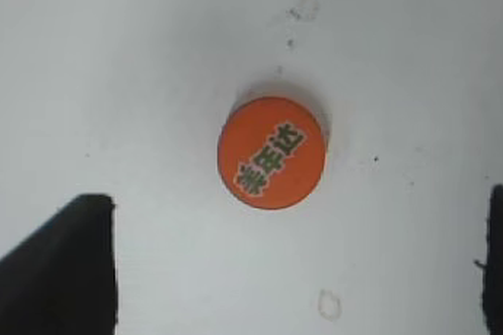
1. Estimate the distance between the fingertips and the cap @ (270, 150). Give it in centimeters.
5.9
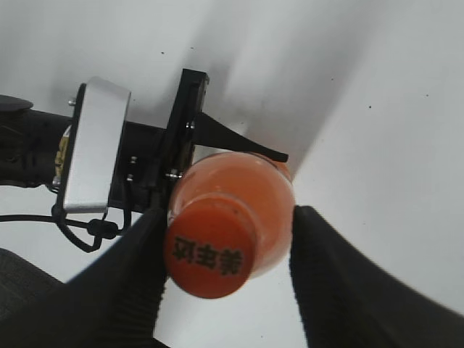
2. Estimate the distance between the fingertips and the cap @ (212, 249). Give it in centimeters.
1.8
